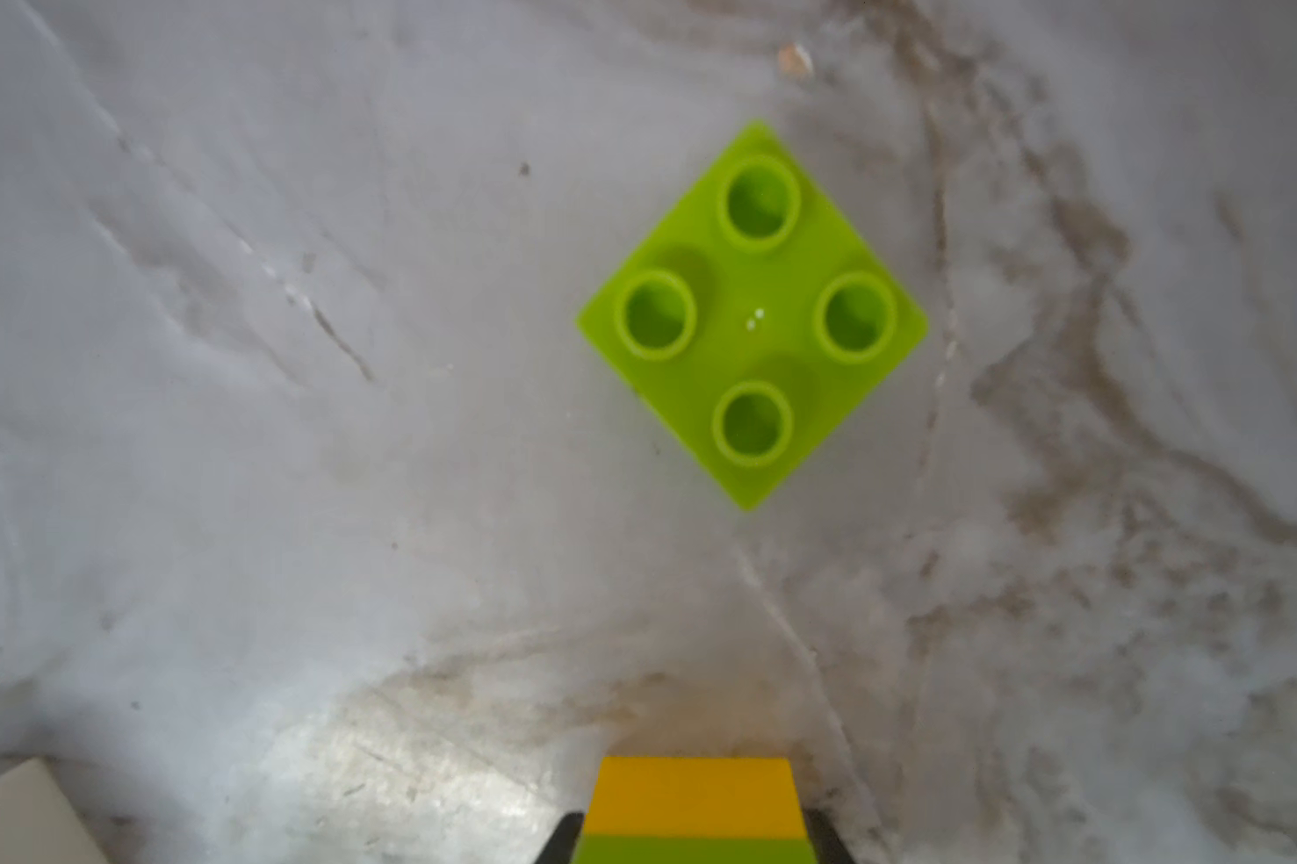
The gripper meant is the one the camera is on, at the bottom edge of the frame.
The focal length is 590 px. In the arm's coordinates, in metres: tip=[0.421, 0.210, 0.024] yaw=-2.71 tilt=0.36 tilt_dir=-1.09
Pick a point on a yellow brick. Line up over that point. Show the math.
Yellow brick: at (657, 794)
Going straight down, the gripper lands at: (698, 845)
Offset right in the picture ~ -0.007 m
Offset up in the picture ~ 0.012 m
Picture right, in the arm's axes = (cos(yaw), sin(yaw)) = (cos(-2.71), sin(-2.71)) = (-0.908, -0.418)
Picture up, in the arm's axes = (-sin(yaw), cos(yaw)) = (0.418, -0.908)
Move = offset right * picture right + offset up * picture up = -0.007 * (-0.908, -0.418) + 0.012 * (0.418, -0.908) = (0.011, -0.008) m
Goal = tip + move = (0.421, 0.210) + (0.011, -0.008) = (0.432, 0.202) m
Length of the move = sqrt(0.011**2 + (-0.008)**2) = 0.014 m
Lined up to begin with (within 0.02 m)? 0.014 < 0.02, so yes
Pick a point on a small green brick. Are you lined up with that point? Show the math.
Small green brick: at (750, 319)
Going straight down, the gripper lands at: (698, 845)
Offset right in the picture ~ 0.005 m
Offset up in the picture ~ 0.074 m
Picture right, in the arm's axes = (cos(yaw), sin(yaw)) = (cos(-2.71), sin(-2.71)) = (-0.908, -0.418)
Picture up, in the arm's axes = (-sin(yaw), cos(yaw)) = (0.418, -0.908)
Move = offset right * picture right + offset up * picture up = 0.005 * (-0.908, -0.418) + 0.074 * (0.418, -0.908) = (0.026, -0.069) m
Goal = tip + move = (0.421, 0.210) + (0.026, -0.069) = (0.447, 0.141) m
Length of the move = sqrt(0.026**2 + (-0.069)**2) = 0.074 m
Lined up (within 0.02 m)? 0.074 >= 0.02, so no
